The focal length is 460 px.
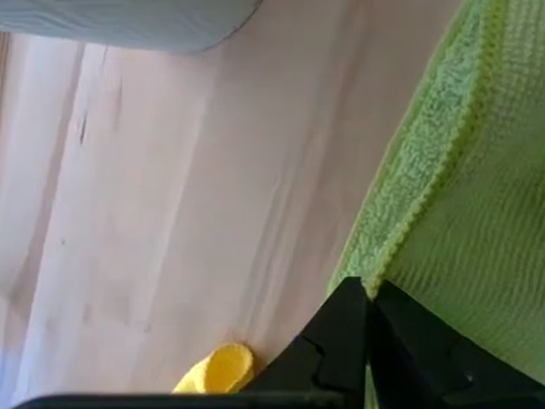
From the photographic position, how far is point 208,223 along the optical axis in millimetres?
204

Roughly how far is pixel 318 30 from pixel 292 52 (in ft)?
0.042

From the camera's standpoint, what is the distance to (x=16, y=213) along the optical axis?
0.280 m

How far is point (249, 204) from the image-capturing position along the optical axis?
19.2 cm

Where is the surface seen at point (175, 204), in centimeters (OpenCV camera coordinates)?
(-4.3, 0.0, 21.4)

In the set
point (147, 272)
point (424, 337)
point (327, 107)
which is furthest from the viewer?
point (147, 272)

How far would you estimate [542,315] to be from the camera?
0.408 ft

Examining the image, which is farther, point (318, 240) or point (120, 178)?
point (120, 178)

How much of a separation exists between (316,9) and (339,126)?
0.145ft

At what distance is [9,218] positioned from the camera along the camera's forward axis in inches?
11.20

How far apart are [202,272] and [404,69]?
119mm

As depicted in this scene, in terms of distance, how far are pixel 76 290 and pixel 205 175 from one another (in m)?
0.105

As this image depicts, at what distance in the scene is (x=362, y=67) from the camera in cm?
16.2

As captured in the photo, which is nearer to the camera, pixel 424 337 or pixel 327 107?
pixel 424 337

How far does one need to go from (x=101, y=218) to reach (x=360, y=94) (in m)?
0.148

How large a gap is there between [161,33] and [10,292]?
0.636 ft

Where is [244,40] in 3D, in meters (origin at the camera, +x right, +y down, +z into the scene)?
(-0.011, -0.066, 0.190)

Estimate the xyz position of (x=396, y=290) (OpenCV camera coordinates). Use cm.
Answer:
(2.6, 1.8, 9.4)

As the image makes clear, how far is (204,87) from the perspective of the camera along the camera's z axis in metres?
0.203

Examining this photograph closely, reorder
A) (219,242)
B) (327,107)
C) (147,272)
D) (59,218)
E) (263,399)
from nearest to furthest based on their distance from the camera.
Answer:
(263,399) < (327,107) < (219,242) < (147,272) < (59,218)

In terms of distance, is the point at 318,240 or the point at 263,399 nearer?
the point at 263,399

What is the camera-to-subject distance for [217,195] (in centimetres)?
20.1

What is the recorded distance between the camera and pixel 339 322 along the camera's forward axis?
0.254 ft
